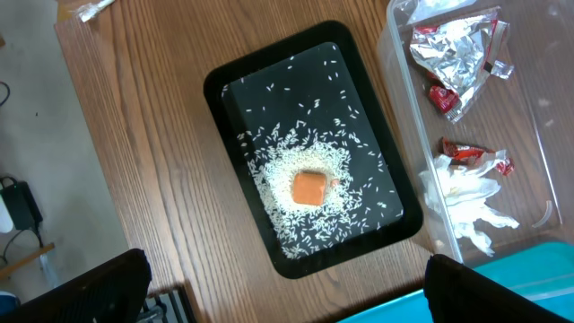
Does the orange cube lie closer than 19 cm to the tips of the claw? Return a boolean.
False
Looking at this frame, should the TCP go left to align with the black tray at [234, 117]? Return a boolean.
True
How much approach distance remains between the fingertips and the black tray? In centimeters, please.
30.1
